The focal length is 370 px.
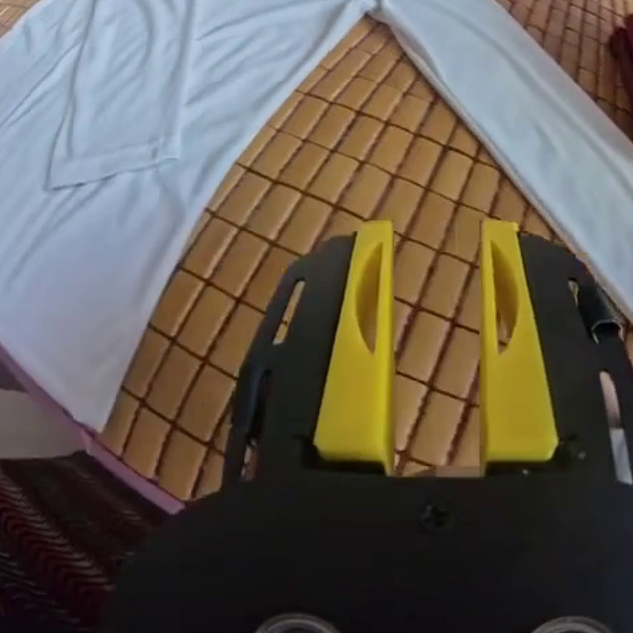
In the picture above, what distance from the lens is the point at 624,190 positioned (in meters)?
0.244

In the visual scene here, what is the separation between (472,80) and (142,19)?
1.330ft

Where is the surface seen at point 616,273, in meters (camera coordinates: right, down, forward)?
(0.236, -0.024, 0.233)

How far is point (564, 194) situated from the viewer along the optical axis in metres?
0.253

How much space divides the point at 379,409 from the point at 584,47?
1.756 ft

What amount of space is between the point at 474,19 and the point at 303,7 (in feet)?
0.688

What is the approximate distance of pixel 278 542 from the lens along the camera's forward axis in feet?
0.177

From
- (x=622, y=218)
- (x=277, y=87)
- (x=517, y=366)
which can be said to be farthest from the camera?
(x=277, y=87)

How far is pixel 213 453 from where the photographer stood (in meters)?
0.243

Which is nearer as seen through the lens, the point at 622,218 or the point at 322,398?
the point at 322,398

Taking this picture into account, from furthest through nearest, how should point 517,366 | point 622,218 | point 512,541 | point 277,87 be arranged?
point 277,87 > point 622,218 > point 517,366 > point 512,541

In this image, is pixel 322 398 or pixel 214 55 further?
pixel 214 55

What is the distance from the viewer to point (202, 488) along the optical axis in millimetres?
239

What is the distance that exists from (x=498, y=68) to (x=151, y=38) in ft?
1.296

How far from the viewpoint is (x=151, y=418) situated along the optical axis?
253 mm

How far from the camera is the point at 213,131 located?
0.993 ft

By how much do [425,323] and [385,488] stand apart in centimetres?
20.1

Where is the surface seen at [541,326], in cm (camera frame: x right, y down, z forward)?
(4.8, 0.4, 7.2)

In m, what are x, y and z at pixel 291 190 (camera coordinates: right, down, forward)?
(-0.022, -0.094, 0.280)

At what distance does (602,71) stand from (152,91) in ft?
1.717

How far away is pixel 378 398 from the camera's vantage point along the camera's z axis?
0.073m

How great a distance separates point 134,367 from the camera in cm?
26.2

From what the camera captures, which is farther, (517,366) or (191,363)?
(191,363)
